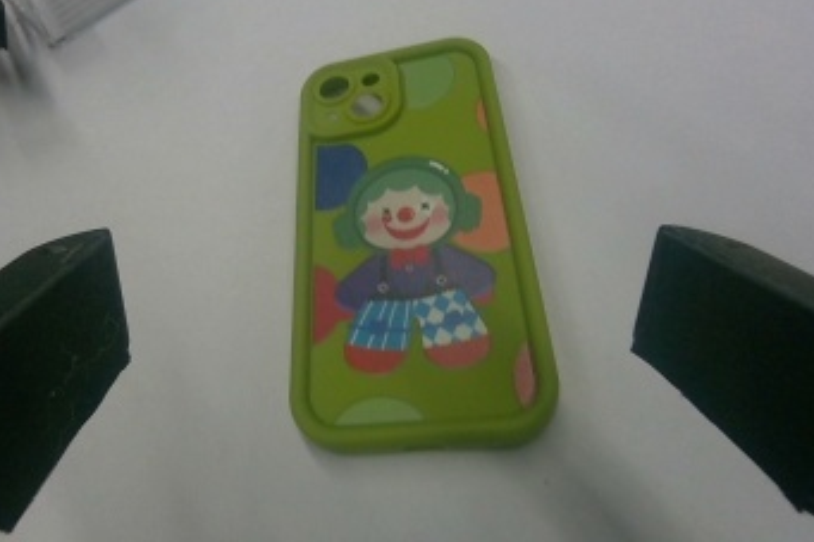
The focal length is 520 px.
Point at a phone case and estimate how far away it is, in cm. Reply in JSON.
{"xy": [423, 356], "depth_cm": 14.9}
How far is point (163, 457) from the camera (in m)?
0.167
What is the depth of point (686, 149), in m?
0.170
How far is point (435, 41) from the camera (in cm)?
20.5
